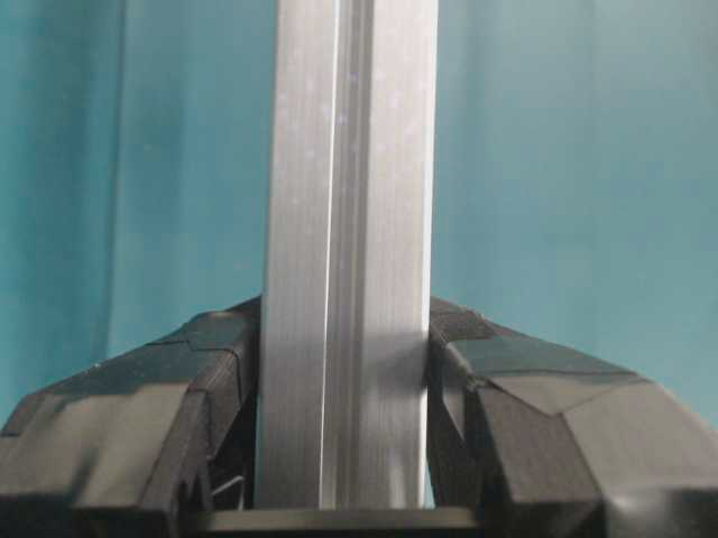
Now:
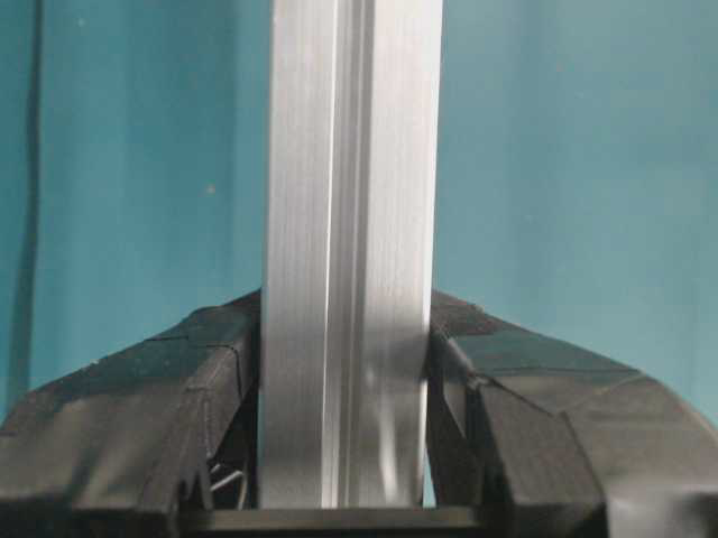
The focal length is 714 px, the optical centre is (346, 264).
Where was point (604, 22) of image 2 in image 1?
[522, 161]
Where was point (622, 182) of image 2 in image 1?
[540, 273]
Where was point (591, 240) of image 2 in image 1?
[520, 315]
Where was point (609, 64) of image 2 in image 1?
[527, 190]
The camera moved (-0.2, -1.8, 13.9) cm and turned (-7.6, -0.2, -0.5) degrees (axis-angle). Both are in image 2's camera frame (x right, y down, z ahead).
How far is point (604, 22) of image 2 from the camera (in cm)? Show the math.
Match in image 1: (522, 161)
Lens distortion: small
Corrected for the turn = (522, 161) rotated by (7.6, 0.2, 0.5) degrees = (531, 63)
Shift in x = 531 - 604 = -73 px
Pixels from centre = 531 - 346 = 185 px
Depth = (focal length * move right - pixels from centre * move ahead) / shift = (714 * (-0.2) - 185 * 13.9) / (-73) = (-142.8 - 2571.5) / (-73) = -2714.3 / (-73) = 37.2 cm
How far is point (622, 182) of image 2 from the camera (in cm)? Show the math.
Match in image 1: (540, 273)
Lens distortion: small
Corrected for the turn = (540, 273) rotated by (7.6, 0.2, 0.5) degrees = (544, 180)
Shift in x = 544 - 622 = -78 px
Pixels from centre = 544 - 346 = 198 px
Depth = (focal length * move right - pixels from centre * move ahead) / shift = (714 * (-0.2) - 198 * 13.9) / (-78) = (-142.8 - 2752.2) / (-78) = -2895 / (-78) = 37.1 cm
